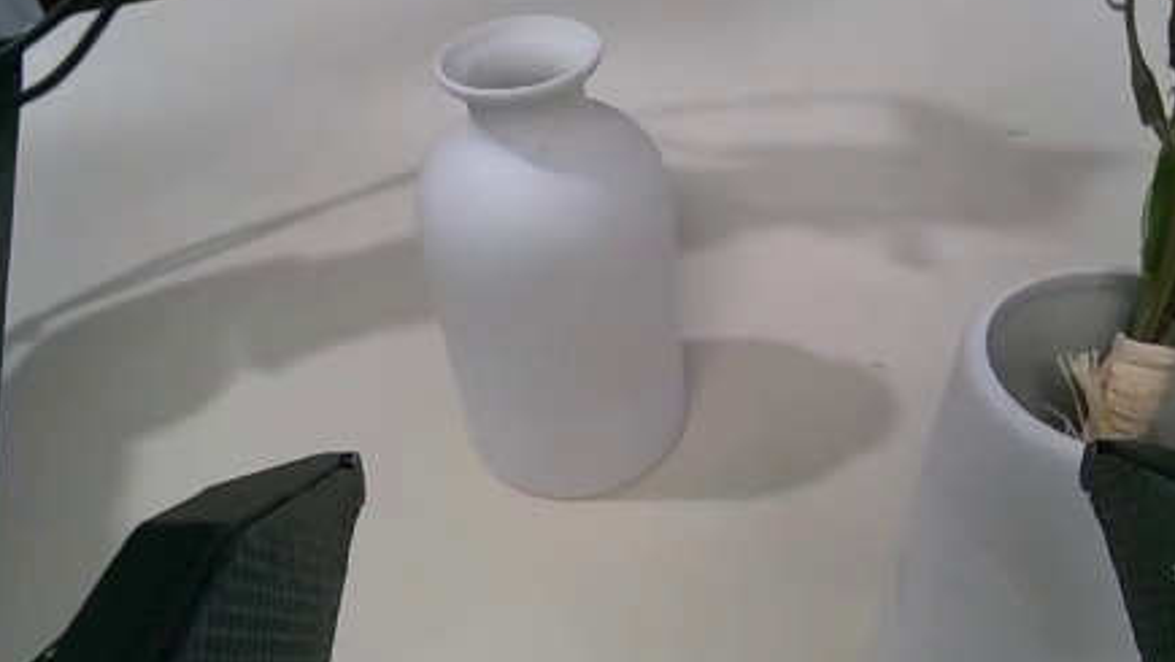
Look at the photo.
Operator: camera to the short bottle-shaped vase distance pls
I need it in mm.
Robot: 288
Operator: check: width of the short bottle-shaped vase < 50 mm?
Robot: No.
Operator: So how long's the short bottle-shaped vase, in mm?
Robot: 147
